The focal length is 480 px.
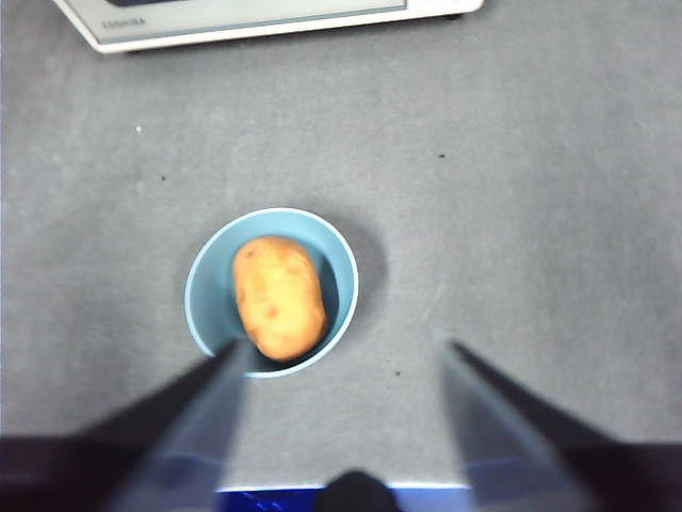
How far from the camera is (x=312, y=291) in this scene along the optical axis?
1.073 feet

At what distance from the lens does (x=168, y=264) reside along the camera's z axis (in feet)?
1.321

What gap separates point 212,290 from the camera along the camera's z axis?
34.8 cm

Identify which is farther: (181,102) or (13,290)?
(181,102)

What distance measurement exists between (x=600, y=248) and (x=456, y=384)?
297 mm

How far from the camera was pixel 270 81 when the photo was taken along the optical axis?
45.7 centimetres

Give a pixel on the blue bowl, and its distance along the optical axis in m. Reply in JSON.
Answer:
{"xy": [210, 280], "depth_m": 0.347}

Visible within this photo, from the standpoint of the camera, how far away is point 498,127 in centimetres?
41.0

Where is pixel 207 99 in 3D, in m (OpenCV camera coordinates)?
(-0.135, -0.147, 0.458)

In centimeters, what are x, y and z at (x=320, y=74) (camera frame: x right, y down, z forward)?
(-2.8, -17.0, 45.3)

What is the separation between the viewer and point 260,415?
0.350m

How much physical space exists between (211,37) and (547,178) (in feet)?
1.059

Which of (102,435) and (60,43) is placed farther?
(60,43)

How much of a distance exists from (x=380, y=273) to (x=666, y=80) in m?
0.294

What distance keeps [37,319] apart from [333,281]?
249 millimetres

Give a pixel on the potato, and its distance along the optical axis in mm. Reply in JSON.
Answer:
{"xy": [279, 296], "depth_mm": 319}

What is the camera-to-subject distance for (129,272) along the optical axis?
40.4 cm

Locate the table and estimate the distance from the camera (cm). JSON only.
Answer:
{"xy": [533, 192], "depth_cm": 38.5}

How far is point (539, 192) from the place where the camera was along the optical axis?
38.4 centimetres

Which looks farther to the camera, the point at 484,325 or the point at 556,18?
the point at 556,18
